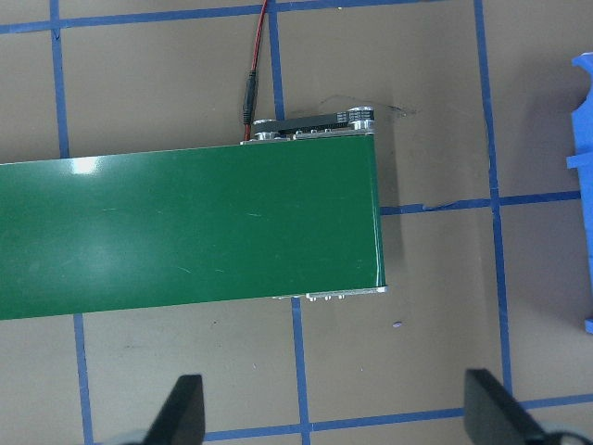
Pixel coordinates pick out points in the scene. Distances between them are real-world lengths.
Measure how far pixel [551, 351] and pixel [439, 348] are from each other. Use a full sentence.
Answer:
The actual distance between pixel [551, 351] and pixel [439, 348] is close to 0.132 m.
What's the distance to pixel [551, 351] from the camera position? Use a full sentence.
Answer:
Judging by eye, pixel [551, 351] is 0.495 m from the camera.
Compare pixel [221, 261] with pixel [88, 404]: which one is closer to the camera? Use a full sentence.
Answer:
Comparing how far pixel [221, 261] and pixel [88, 404] are from the camera, the nearer is pixel [221, 261].
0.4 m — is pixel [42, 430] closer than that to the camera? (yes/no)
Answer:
no
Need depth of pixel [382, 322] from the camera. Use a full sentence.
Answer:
Measured from the camera, pixel [382, 322] is 0.487 m away.
